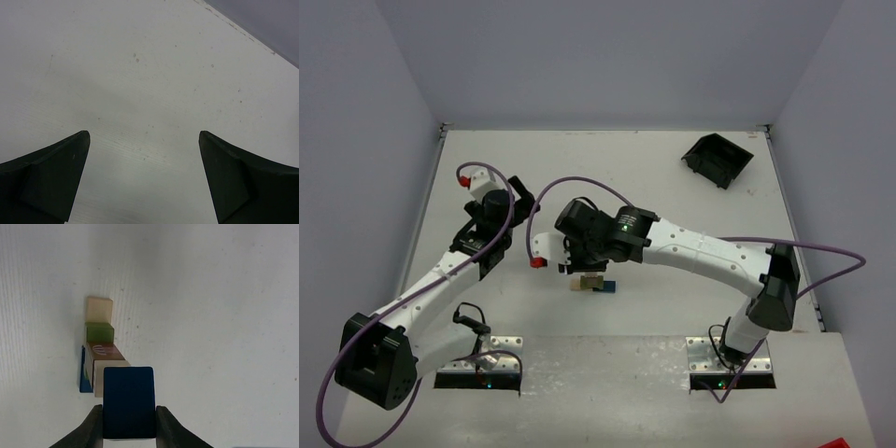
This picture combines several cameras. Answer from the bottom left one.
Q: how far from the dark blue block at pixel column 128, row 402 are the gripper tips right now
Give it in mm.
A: 15mm
